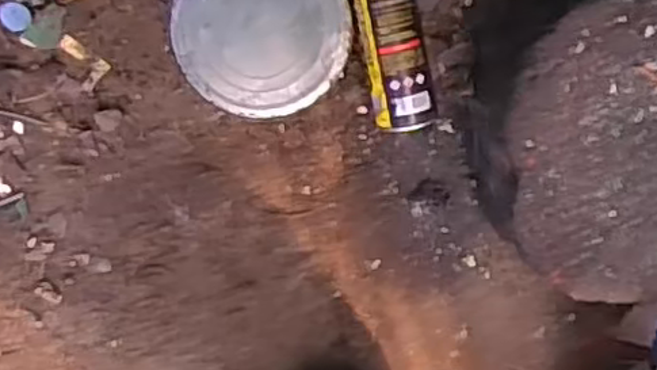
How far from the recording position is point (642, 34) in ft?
2.478

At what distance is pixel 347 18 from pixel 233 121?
175 mm

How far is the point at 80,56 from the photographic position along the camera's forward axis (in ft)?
3.004

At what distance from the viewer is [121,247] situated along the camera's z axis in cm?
96.6

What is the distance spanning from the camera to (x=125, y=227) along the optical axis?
0.957m

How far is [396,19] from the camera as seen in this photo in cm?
83.0

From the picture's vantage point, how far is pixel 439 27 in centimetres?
88.2

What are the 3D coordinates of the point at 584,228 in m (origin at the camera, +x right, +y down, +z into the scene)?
(0.237, 0.038, 0.812)

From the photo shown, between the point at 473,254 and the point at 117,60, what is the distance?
0.437 metres

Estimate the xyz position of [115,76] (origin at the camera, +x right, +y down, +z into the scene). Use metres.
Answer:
(-0.233, -0.119, 0.918)

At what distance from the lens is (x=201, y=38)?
0.861 m

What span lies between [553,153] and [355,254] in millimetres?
260

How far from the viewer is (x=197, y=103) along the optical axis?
90.7 cm

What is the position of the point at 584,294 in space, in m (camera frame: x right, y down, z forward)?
(0.245, 0.103, 0.844)

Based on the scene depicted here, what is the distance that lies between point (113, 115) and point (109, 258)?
0.164 metres

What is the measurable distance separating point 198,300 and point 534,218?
0.388m

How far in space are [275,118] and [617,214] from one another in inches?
13.89

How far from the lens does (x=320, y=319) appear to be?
3.291 ft
